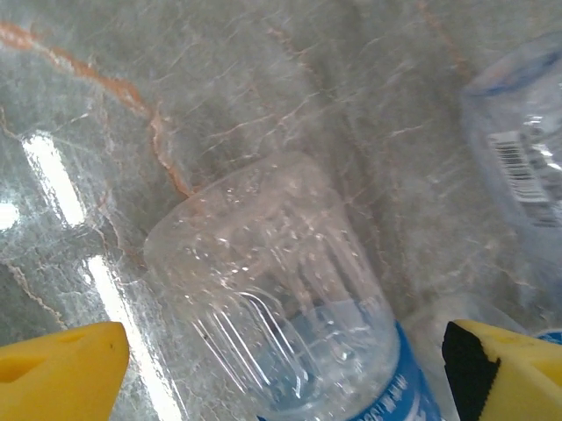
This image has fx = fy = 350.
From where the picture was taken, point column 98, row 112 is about 127 mm away.
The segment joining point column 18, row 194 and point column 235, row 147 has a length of 83 mm.
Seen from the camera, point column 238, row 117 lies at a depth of 138 mm.
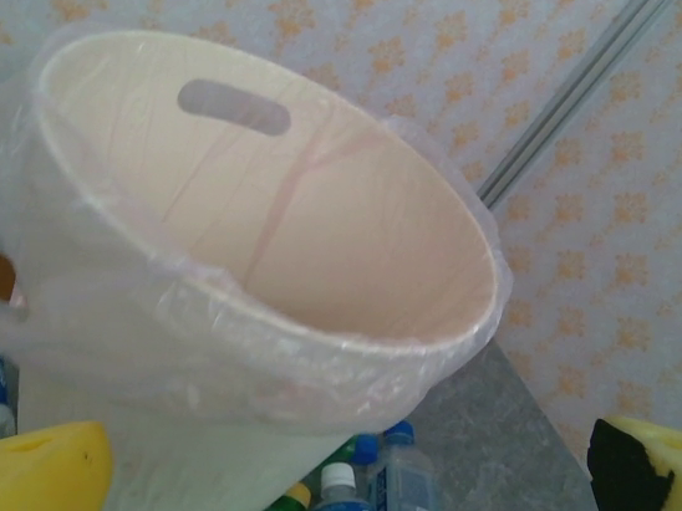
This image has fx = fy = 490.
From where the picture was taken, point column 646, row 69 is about 728 mm away.
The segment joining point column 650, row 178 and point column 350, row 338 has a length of 707 mm.
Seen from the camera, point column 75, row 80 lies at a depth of 250 mm.
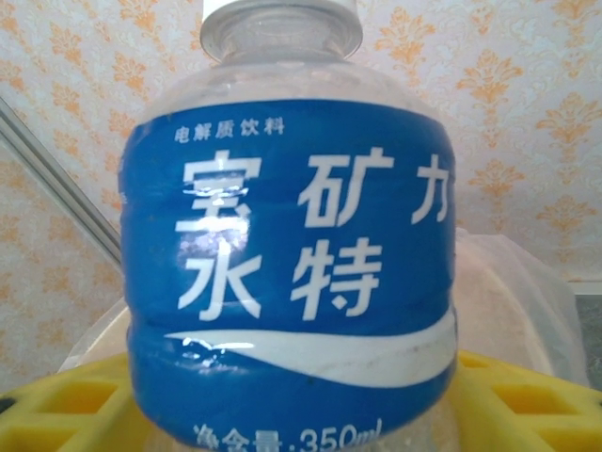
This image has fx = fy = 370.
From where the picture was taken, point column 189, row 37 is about 436 mm away.
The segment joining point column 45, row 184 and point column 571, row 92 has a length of 797 mm.
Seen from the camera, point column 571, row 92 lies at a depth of 355 mm.
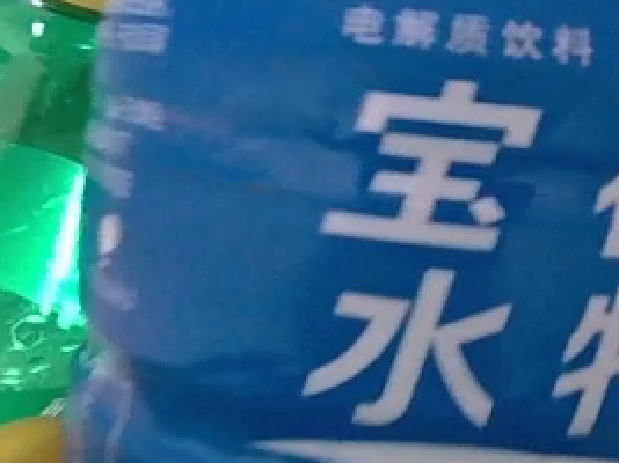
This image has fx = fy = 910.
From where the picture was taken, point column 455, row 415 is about 63 mm away.
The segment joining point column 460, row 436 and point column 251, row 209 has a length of 21 mm.
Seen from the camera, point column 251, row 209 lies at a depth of 64 mm.
